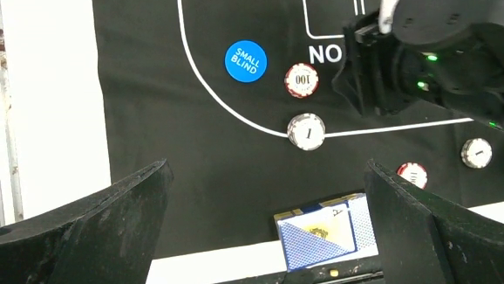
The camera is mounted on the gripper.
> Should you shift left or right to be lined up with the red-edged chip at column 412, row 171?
right
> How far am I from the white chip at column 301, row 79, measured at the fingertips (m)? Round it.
0.28 meters
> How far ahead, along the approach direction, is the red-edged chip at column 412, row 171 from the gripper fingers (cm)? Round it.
16 centimeters
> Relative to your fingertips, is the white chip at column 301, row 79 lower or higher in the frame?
higher
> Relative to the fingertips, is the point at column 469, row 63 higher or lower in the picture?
higher
